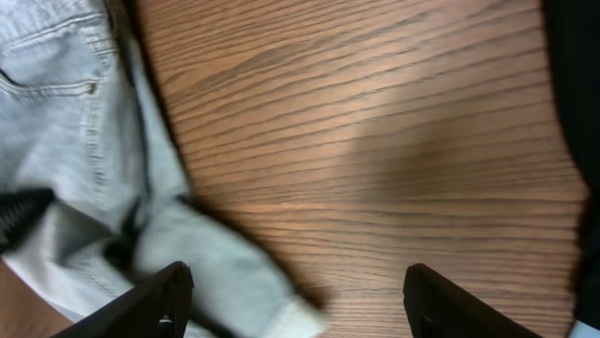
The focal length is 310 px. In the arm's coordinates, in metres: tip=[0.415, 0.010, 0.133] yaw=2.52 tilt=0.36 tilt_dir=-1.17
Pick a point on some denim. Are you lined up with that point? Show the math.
Denim: pixel (148, 230)
Going straight down, the gripper lands at: (357, 171)
Gap right in the image ~ -0.204 m
Gap up in the image ~ -0.078 m
Image right, in the arm's axes = (cos(yaw), sin(yaw)) = (cos(2.52), sin(2.52)) = (-0.813, 0.582)
Image up, in the arm's axes = (-sin(yaw), cos(yaw)) = (-0.582, -0.813)
Move = gap right * image right + gap up * image up = -0.204 * (-0.813, 0.582) + (-0.078) * (-0.582, -0.813) = (0.211, -0.055) m
Target = tip + move = (0.415, 0.010) + (0.211, -0.055) = (0.626, -0.045) m
Distance to move = sqrt(0.211**2 + (-0.055)**2) = 0.218 m
Lined up (within 0.02 m)? 0.218 >= 0.02, so no
